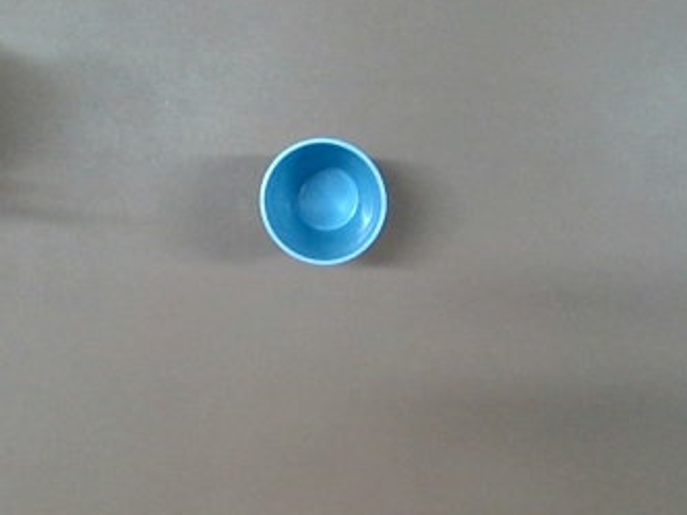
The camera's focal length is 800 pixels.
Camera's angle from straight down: 6°
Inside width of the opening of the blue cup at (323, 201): 77 mm
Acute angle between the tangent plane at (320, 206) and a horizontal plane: 2°
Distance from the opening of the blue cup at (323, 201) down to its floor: 59 mm
